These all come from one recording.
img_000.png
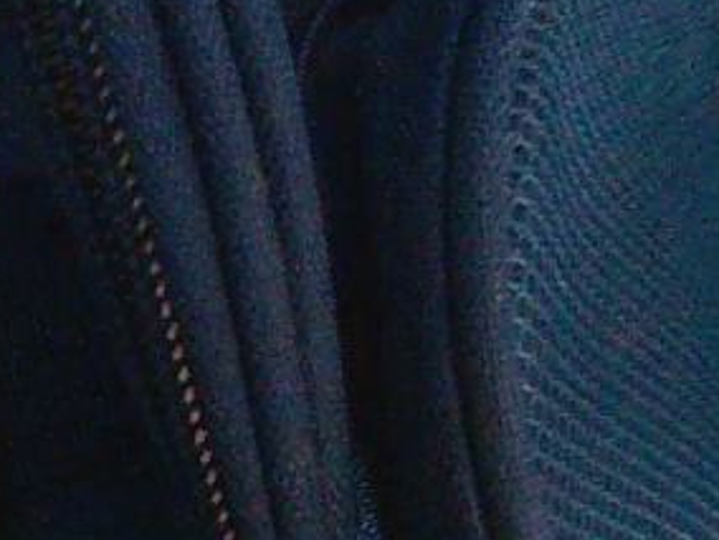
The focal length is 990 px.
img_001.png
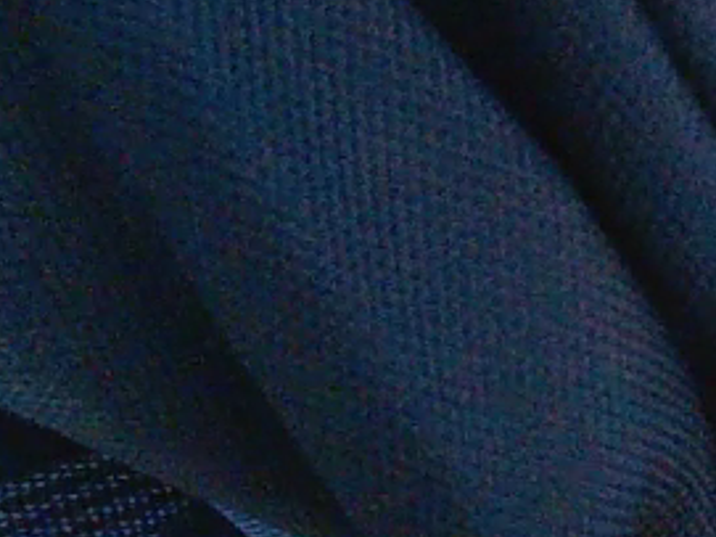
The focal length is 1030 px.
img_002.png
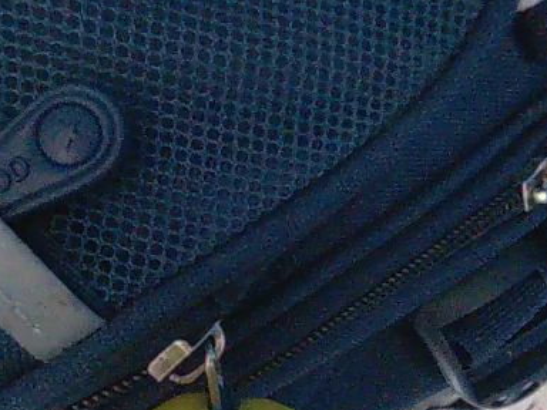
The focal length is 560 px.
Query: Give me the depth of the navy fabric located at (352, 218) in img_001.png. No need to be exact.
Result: 7 centimetres
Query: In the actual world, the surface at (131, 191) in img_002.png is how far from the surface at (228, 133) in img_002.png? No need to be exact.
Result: 2 centimetres
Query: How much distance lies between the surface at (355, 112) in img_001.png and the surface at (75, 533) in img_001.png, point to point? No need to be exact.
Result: 5 centimetres
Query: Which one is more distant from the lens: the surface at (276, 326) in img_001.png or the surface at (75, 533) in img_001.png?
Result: the surface at (75, 533) in img_001.png
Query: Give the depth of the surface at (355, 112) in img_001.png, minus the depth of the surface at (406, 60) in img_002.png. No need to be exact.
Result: -4 centimetres
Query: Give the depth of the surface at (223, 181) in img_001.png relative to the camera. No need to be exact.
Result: 7 centimetres
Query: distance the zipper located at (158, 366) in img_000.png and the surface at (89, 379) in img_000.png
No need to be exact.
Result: 3 centimetres
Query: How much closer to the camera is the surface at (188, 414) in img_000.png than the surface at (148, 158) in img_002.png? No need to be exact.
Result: 2 centimetres
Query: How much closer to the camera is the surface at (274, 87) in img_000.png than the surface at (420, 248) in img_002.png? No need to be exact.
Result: 4 centimetres
